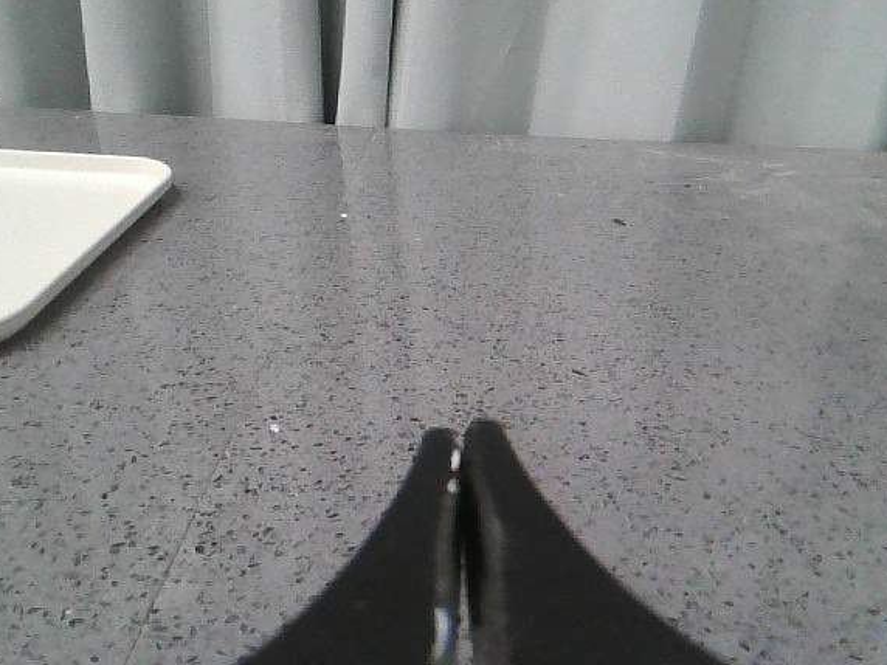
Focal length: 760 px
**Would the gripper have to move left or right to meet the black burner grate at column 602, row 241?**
No black burner grate visible

